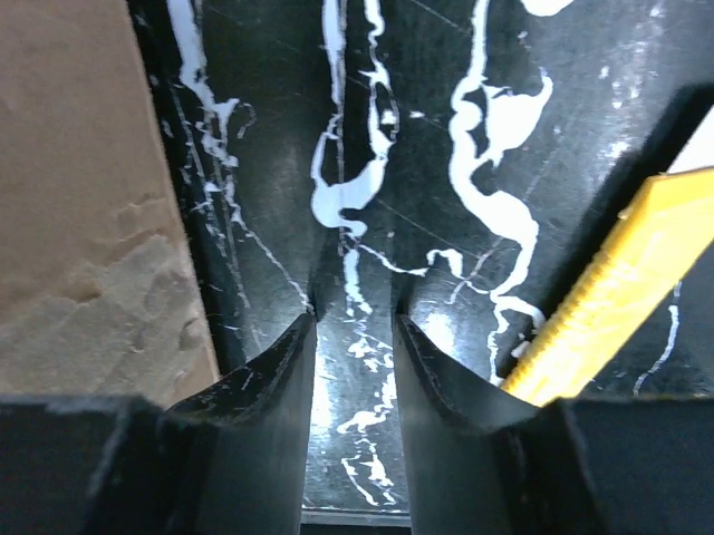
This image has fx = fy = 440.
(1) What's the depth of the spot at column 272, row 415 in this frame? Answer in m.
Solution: Around 0.08 meters
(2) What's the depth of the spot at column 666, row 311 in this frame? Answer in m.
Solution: Around 0.14 meters
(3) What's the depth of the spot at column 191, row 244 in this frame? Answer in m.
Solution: Around 0.14 meters
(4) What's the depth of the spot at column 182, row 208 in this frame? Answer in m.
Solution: Around 0.13 meters
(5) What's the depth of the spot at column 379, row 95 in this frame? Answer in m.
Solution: Around 0.11 meters
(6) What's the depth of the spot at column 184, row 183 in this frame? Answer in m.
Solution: Around 0.13 meters
